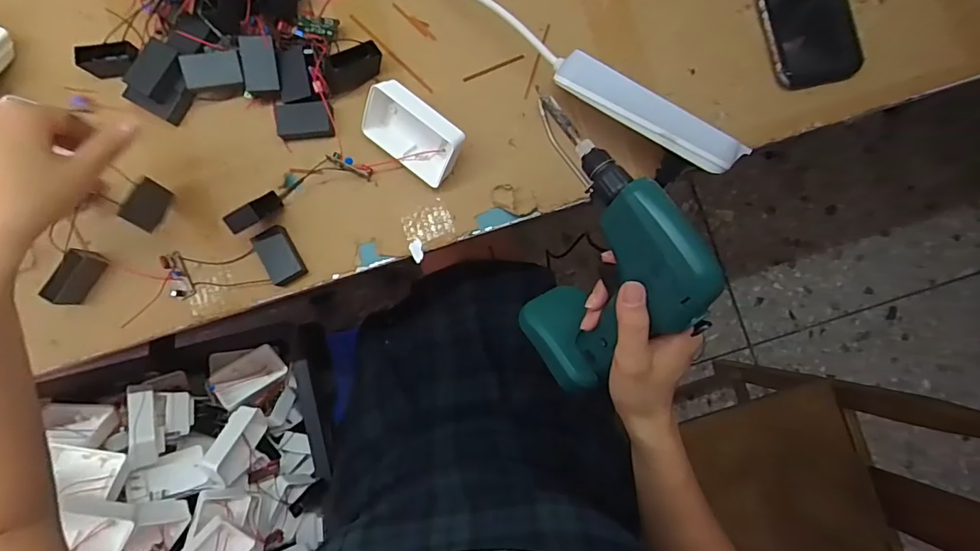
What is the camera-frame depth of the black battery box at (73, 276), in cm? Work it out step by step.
Edges: (91, 251), (56, 304)
Actual size parallel to the image plane ≈ 5.7 cm
Size in the image = √((91 − 56)² + (304 − 251)²) = 64 px
Focal length ≈ 480 px
Depth = focal length × actual size / size in the image = 480 × 5.7 / 64 = 42.8 cm
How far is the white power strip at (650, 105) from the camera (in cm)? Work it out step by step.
Edges: (560, 63), (734, 162)
Actual size parallel to the image plane ≈ 16.8 cm
Size in the image = √((734 − 560)² + (162 − 63)²) = 200 px
Depth = focal length × actual size / size in the image = 480 × 16.8 / 200 = 40.3 cm
